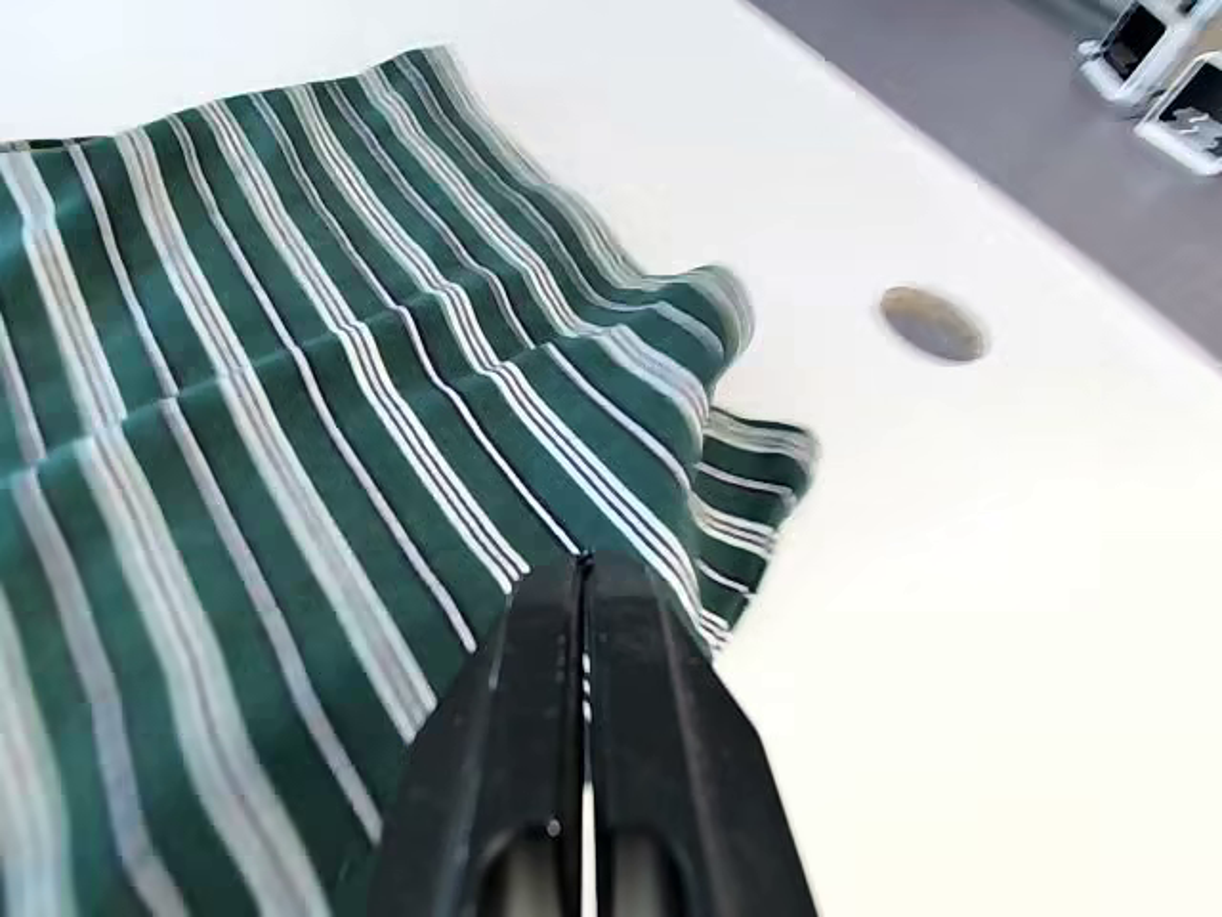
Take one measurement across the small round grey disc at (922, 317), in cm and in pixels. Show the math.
Physical size ≈ 5.1 cm
Edges: (882, 293), (983, 354)
Size in the image = √((983 − 882)² + (354 − 293)²) = 118 px
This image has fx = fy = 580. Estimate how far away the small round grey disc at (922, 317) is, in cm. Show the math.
Depth = focal length × physical size ÷ size in the image = 580 × 5.1 ÷ 118 = 25.1 cm
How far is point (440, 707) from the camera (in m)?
0.06
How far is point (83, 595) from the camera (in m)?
0.14
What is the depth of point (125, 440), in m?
0.16
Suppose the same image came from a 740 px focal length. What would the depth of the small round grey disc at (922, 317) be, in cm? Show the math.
Depth = focal length × physical size ÷ size in the image = 740 × 5.1 ÷ 118 = 32.0 cm
